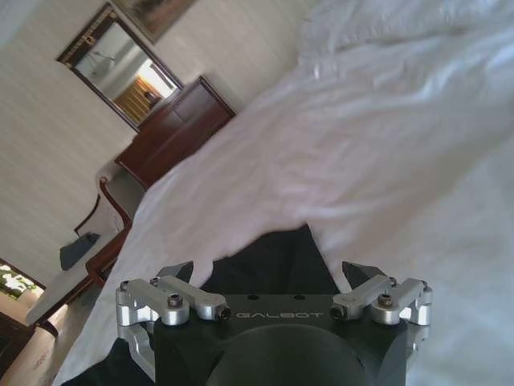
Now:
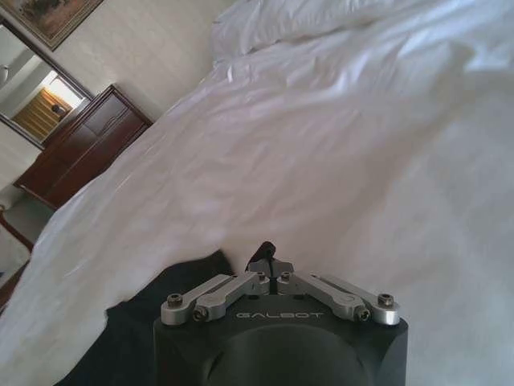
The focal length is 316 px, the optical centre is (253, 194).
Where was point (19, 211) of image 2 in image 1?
[117, 185]
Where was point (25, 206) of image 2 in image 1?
[121, 180]
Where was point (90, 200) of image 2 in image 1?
[184, 178]
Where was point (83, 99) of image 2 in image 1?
[175, 88]
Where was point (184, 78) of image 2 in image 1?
[266, 69]
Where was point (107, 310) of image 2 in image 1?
[213, 262]
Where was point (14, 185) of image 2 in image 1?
[115, 161]
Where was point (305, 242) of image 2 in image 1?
[381, 221]
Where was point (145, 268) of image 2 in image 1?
[242, 234]
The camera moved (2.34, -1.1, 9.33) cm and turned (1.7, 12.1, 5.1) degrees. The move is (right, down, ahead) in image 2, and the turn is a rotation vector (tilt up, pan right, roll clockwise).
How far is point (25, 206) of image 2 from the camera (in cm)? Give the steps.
Match in image 1: (121, 180)
Lens distortion: small
Corrected for the turn = (121, 180) rotated by (-1.7, -12.1, -5.1) degrees = (33, 205)
Parallax in x = 33 - 25 = 8 px, too small to triangulate
Depth ~ 254.6 cm
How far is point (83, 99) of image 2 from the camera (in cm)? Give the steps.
Match in image 1: (175, 88)
Lens distortion: small
Corrected for the turn = (175, 88) rotated by (-1.7, -12.1, -5.1) degrees = (91, 101)
Parallax in x = 91 - 83 = 8 px, too small to triangulate
Depth ~ 279.9 cm
